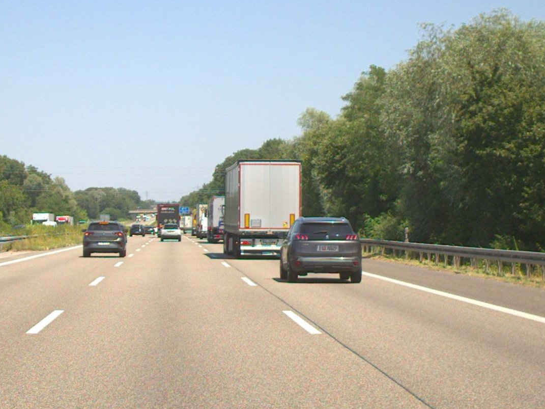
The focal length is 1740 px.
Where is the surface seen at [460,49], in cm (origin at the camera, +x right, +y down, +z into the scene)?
(783, -641, 7313)

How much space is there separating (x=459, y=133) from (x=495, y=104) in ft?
18.1

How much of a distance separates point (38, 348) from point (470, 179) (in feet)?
192

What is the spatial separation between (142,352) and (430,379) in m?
4.04

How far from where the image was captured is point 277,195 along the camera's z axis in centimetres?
6921

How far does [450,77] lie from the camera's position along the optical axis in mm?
73040

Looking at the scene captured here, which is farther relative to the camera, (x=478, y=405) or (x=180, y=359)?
(x=180, y=359)

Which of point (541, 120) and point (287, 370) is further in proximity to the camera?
point (541, 120)

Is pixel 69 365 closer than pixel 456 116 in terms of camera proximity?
Yes

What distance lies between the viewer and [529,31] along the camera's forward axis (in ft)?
237

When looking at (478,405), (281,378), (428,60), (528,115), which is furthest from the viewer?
(428,60)

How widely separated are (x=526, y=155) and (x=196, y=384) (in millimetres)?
48922

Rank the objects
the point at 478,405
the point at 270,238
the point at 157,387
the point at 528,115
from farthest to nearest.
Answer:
1. the point at 270,238
2. the point at 528,115
3. the point at 157,387
4. the point at 478,405

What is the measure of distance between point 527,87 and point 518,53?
3.16 metres

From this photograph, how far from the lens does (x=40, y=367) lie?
57.9 feet

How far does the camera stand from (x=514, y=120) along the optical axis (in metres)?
64.9

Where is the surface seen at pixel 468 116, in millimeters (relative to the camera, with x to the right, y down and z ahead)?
(7829, -3494, 70342)

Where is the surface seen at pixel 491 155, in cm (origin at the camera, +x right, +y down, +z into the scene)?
(833, -185, 6705)

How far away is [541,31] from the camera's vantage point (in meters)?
71.8

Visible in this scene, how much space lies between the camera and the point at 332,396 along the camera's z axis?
15071mm

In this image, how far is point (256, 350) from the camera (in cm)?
2027

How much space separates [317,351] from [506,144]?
47762mm

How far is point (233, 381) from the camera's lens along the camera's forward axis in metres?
16.4
